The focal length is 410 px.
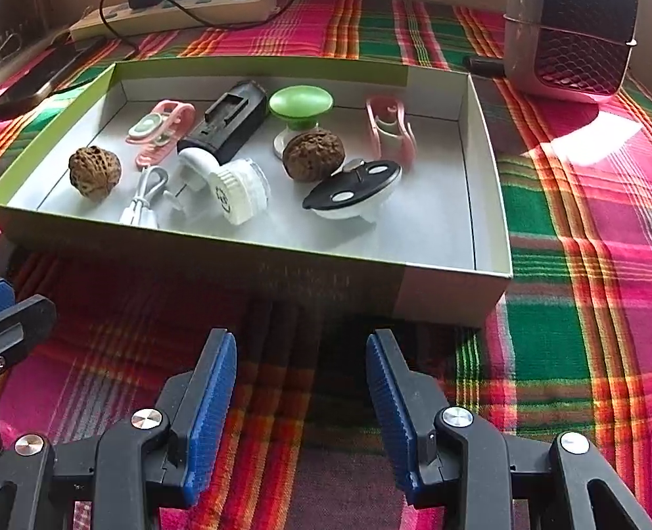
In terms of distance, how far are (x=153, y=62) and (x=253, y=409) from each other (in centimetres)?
22.9

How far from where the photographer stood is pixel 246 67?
0.748 feet

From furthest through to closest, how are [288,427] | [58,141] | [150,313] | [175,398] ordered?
[58,141]
[150,313]
[288,427]
[175,398]

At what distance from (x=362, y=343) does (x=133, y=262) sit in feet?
0.324

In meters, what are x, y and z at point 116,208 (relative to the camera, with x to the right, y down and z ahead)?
(-0.110, -0.028, 0.190)

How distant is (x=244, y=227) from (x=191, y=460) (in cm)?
12.6

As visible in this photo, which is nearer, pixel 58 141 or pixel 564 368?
pixel 564 368

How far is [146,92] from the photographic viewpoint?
0.819ft

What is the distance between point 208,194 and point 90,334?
0.090 metres

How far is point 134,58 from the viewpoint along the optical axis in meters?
0.326

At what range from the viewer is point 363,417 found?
0.436ft

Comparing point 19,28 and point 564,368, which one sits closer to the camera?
point 564,368

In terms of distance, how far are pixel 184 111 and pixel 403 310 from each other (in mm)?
171

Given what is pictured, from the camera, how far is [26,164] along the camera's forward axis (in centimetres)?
17.5

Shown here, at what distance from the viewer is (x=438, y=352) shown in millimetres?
146

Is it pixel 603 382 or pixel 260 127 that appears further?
pixel 260 127

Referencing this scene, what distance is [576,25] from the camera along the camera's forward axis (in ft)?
0.686

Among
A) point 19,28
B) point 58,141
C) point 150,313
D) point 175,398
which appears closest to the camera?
point 175,398

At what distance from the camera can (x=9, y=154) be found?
0.765 ft

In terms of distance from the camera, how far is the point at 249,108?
215 millimetres

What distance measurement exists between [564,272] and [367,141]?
12.7 cm

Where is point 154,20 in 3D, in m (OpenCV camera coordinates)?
(-0.188, -0.271, 0.359)

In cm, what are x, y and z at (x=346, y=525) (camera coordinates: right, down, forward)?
(0.8, 8.3, 11.0)
